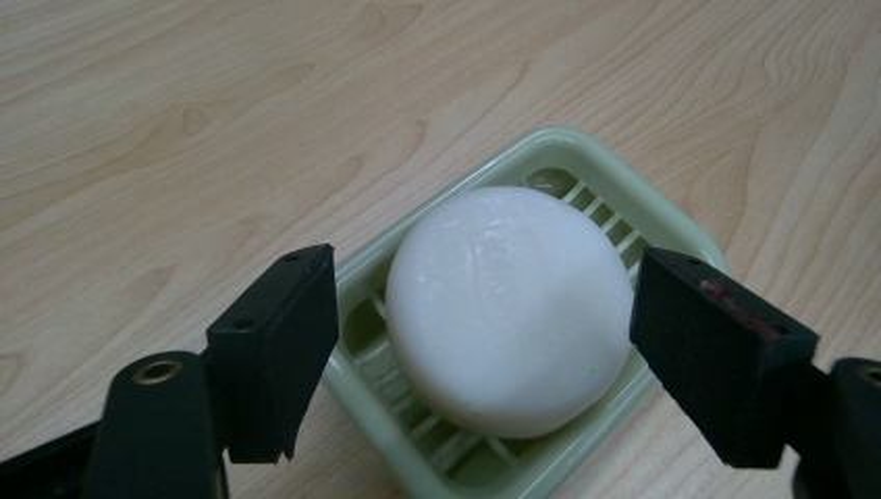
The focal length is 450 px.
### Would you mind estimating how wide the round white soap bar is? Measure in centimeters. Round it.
About 6 cm across.

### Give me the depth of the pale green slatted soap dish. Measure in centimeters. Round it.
The camera is 12 cm from the pale green slatted soap dish.

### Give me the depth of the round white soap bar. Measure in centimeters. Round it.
11 cm or so.

